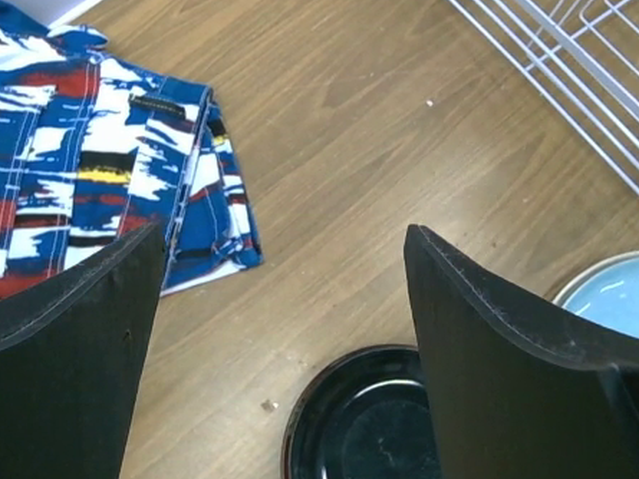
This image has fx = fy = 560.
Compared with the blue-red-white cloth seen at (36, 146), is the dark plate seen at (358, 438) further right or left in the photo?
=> Right
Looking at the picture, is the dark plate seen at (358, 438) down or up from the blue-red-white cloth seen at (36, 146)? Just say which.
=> Down
